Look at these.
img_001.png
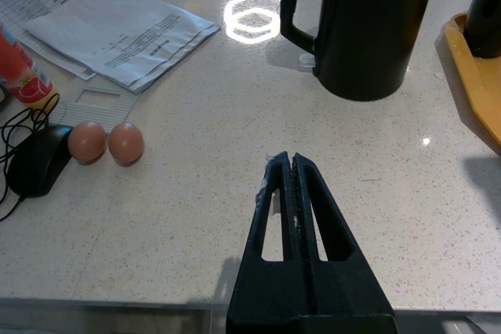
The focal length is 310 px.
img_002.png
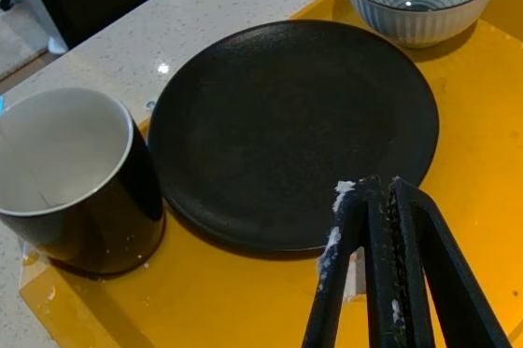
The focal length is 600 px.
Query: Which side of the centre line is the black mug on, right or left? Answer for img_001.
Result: right
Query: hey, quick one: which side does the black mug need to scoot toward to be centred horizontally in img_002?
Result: right
